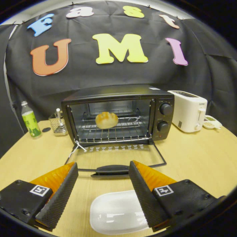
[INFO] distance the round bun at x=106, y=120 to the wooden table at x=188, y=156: 32 centimetres
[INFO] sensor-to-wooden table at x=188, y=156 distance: 25 centimetres
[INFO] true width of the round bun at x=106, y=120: 8 centimetres
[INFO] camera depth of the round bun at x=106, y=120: 35 centimetres
